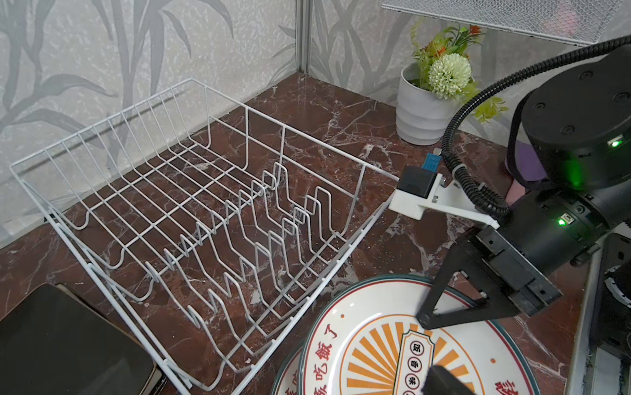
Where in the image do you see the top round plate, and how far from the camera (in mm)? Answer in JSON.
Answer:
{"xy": [383, 363], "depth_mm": 300}

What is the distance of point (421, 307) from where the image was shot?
30.6 centimetres

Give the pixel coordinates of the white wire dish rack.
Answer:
(101, 125)

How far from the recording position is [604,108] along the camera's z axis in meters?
0.207

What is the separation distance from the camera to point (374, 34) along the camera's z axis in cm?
79.3

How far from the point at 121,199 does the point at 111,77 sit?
0.205m

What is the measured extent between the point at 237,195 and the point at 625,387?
545 millimetres

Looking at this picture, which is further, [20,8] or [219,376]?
[20,8]

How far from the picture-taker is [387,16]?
2.481ft

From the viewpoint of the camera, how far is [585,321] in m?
0.424

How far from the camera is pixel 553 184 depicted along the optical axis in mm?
267

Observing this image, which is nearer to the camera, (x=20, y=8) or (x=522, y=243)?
(x=522, y=243)

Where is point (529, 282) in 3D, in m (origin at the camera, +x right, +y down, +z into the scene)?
(0.157, 0.060, 0.245)

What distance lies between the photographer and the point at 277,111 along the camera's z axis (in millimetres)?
732

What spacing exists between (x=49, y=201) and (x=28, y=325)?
0.882ft

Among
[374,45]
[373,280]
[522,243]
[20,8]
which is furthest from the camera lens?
[374,45]

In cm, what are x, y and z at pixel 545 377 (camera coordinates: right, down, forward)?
(25.8, 19.2, 37.3)

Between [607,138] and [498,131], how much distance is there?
0.566 metres

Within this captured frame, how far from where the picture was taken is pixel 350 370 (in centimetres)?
29.8
